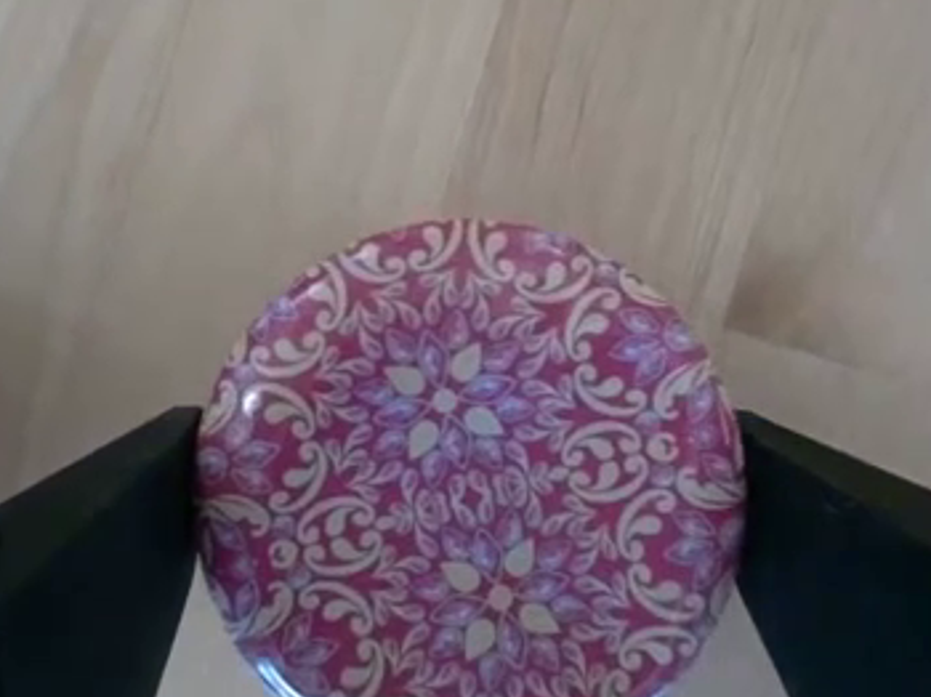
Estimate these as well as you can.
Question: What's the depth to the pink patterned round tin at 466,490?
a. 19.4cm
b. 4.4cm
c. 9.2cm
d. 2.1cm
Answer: c

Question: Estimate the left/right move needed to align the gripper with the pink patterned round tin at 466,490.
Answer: Left by 0.2cm

